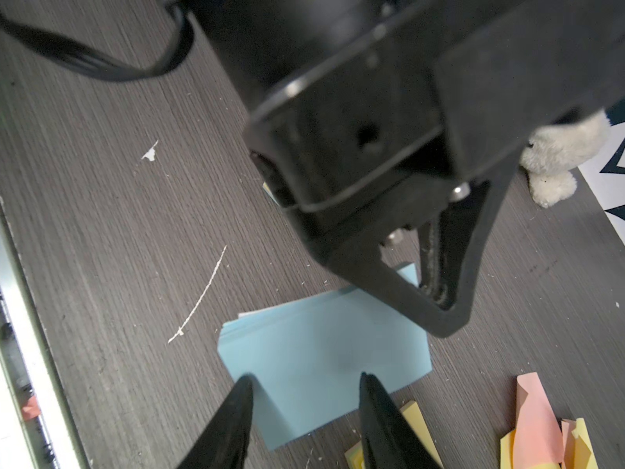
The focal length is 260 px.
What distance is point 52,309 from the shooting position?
17.5cm

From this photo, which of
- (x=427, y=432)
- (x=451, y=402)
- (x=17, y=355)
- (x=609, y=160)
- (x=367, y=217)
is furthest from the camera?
(x=609, y=160)

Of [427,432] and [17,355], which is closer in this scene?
[17,355]

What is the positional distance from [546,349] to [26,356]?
481 millimetres

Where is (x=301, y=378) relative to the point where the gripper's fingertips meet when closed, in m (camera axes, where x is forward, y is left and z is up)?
(0.002, 0.005, 0.002)

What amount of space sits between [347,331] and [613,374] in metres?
0.459

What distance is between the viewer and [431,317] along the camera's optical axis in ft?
0.312

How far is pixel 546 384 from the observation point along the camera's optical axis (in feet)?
0.961

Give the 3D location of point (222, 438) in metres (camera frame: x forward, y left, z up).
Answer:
(0.065, 0.022, -0.047)

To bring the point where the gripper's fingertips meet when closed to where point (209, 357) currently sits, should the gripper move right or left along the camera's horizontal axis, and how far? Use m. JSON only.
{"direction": "left", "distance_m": 0.078}

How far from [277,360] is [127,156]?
211mm

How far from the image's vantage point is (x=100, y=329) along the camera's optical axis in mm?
180

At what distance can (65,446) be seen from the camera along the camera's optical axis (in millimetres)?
159

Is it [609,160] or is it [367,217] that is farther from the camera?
[609,160]

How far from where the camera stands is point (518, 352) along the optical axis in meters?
0.292

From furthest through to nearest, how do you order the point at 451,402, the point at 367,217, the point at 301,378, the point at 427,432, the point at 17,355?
the point at 451,402, the point at 427,432, the point at 17,355, the point at 301,378, the point at 367,217

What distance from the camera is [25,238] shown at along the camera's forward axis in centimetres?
18.0

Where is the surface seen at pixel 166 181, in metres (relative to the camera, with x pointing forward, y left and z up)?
(0.221, 0.122, 0.041)

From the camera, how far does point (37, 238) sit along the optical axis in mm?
182

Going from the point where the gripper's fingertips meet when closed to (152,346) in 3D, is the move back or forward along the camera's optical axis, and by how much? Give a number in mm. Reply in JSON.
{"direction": "forward", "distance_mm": 92}

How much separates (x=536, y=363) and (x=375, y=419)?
337 millimetres

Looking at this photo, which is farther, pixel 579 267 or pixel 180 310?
pixel 579 267

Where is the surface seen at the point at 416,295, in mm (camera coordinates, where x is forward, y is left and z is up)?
(87, -35, -19)

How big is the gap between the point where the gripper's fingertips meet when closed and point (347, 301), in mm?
31

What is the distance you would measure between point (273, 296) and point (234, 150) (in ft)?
0.431

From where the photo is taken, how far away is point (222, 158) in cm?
24.2

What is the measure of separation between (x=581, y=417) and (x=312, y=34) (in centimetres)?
45.5
